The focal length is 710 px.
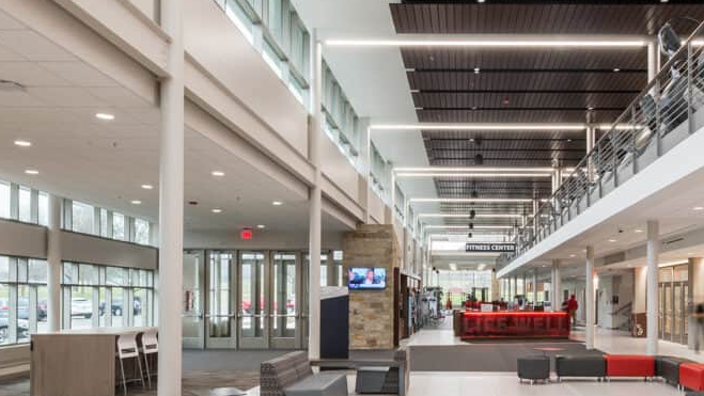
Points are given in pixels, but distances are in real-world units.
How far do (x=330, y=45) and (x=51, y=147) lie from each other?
6.37 m

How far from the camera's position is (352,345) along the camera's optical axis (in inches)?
822

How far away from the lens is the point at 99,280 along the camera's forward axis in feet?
66.1

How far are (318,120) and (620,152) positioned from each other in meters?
6.23

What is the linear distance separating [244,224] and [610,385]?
38.2 ft

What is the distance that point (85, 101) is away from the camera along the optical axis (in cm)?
828

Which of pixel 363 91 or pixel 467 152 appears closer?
pixel 363 91

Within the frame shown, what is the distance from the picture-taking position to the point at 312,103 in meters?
15.3

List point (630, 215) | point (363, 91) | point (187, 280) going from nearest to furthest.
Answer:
1. point (630, 215)
2. point (363, 91)
3. point (187, 280)

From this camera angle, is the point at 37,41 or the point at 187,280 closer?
the point at 37,41

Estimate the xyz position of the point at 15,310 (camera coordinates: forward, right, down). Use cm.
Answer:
(1637, -709, 247)

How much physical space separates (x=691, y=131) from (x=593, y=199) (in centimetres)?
690

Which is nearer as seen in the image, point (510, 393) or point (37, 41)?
point (37, 41)

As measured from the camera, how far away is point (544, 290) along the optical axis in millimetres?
54717

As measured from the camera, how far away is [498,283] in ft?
208

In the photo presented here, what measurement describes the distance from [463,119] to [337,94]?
12.1ft

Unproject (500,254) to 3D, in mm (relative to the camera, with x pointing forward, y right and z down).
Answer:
(44120, 9577, 3639)

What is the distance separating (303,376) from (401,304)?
1228cm

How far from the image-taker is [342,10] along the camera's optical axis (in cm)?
1410

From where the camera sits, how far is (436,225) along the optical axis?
50.7m

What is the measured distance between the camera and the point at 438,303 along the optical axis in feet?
148

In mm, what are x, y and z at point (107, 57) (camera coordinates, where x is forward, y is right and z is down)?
(7199, -2243, -1306)

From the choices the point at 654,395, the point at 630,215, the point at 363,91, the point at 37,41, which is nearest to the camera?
the point at 37,41
